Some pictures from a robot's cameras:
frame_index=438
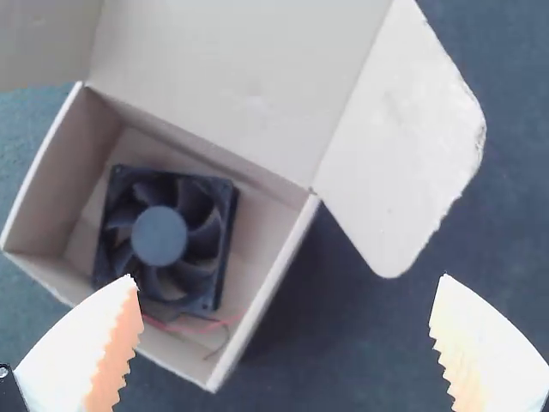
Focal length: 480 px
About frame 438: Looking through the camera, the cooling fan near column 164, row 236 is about 30.8cm away.
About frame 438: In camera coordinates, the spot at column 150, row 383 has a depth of 33.1cm.
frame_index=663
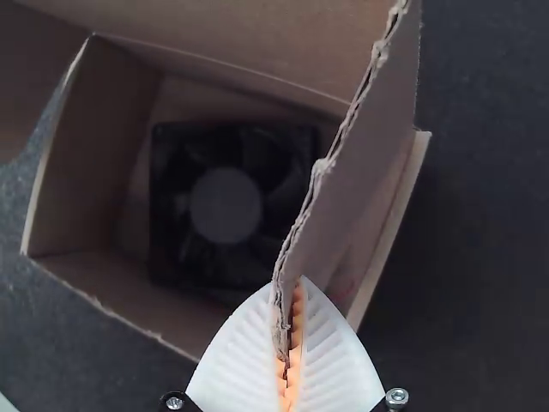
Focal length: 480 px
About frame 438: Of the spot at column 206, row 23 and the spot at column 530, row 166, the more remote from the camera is the spot at column 530, row 166.
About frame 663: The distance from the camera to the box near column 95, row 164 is 25.2cm.
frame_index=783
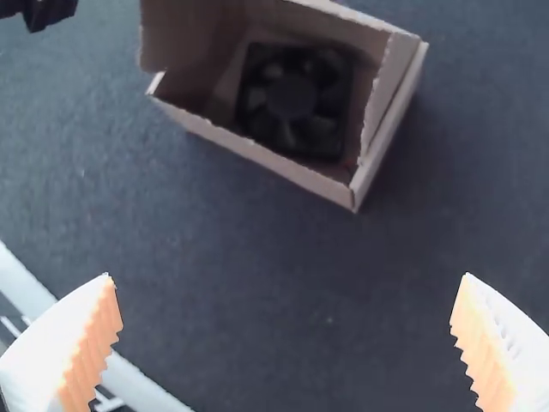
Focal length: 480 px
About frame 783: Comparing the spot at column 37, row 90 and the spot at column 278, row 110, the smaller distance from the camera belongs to the spot at column 278, row 110.
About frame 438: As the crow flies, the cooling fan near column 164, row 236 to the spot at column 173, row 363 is 8.9cm.
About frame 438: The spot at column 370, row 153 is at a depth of 21.0cm.
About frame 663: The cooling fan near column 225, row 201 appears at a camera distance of 25.1cm.
